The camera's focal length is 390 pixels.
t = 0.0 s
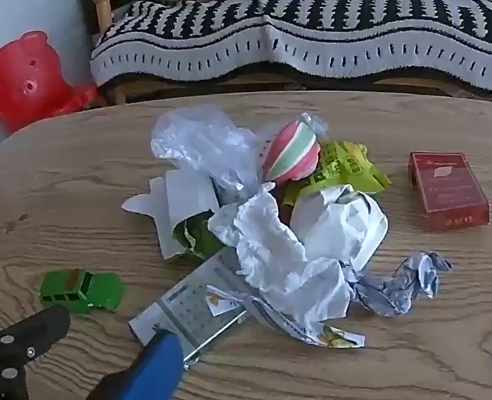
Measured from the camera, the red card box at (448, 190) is 11.6 in away.
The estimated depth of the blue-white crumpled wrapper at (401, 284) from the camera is 8.8 in.
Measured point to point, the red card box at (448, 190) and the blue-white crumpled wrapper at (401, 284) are 4.7 in apart.
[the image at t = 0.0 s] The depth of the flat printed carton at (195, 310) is 10.4 in.
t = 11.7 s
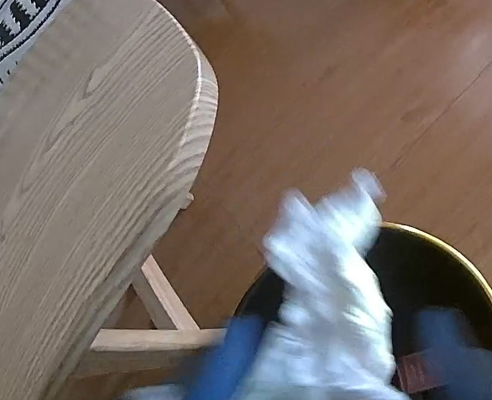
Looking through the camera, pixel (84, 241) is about 7.5 in away.
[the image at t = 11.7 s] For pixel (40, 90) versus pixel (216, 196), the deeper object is pixel (216, 196).
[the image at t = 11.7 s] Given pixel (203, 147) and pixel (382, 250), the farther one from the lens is pixel (382, 250).
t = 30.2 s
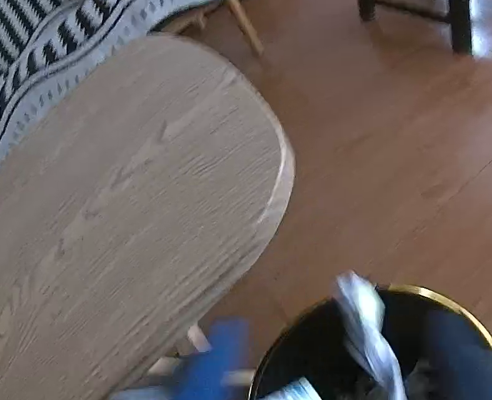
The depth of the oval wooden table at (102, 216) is 11.8 in.
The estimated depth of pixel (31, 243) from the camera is 13.7 in.
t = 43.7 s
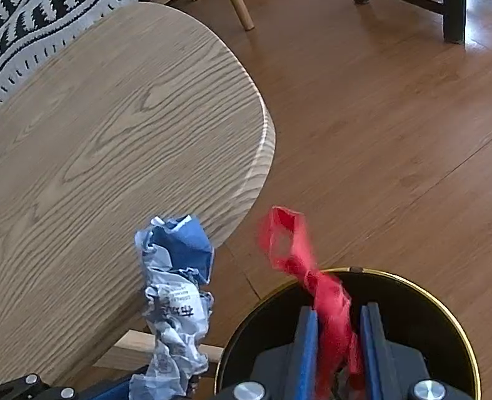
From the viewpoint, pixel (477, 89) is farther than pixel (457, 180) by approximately 3.8 in.
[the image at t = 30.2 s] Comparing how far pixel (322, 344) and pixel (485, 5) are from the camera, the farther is pixel (485, 5).
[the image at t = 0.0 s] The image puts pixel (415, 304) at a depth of 9.6 in.
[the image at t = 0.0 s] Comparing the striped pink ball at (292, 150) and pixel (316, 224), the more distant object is the striped pink ball at (292, 150).
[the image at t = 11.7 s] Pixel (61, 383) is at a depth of 7.1 in.
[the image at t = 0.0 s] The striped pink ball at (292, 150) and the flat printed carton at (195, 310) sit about 5.6 in from each other.
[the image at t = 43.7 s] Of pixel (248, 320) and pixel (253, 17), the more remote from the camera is pixel (253, 17).
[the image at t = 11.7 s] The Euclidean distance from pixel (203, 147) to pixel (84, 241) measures 3.1 in.
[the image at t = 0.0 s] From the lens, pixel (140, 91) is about 47.8 in away.
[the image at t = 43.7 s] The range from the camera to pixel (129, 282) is 8.2 in.
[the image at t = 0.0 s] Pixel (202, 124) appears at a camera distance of 11.6 in.
